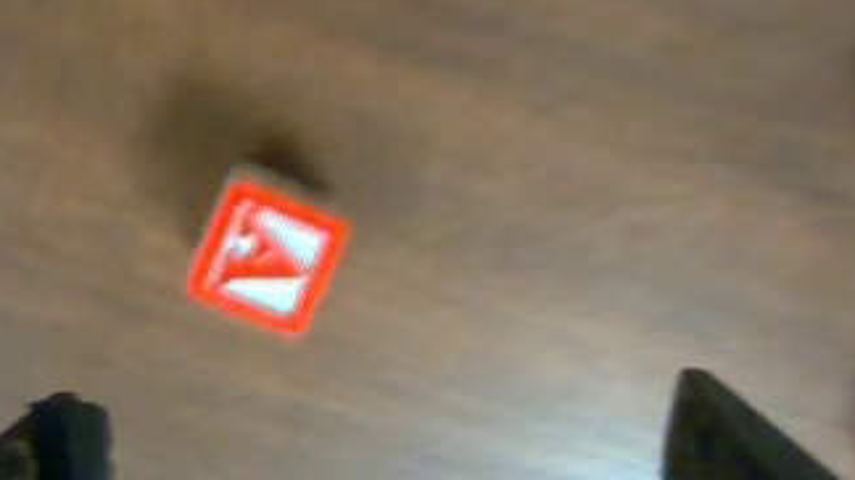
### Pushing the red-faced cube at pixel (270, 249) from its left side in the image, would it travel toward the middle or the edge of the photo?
the middle

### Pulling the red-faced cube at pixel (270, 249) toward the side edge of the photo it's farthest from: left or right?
right

